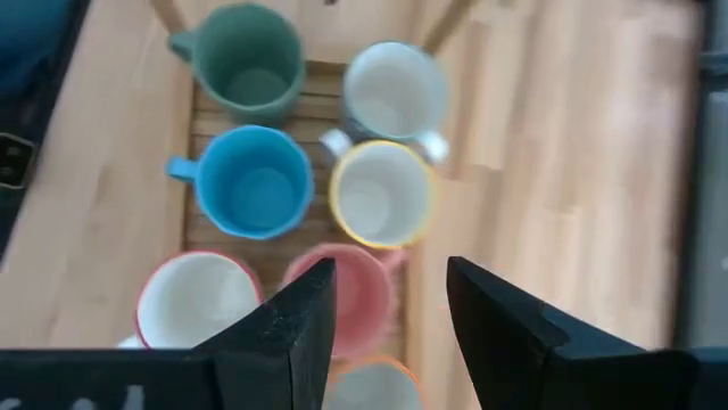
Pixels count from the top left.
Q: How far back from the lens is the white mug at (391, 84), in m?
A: About 0.337 m from the camera.
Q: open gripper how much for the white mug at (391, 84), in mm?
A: The white mug at (391, 84): about 86 mm.
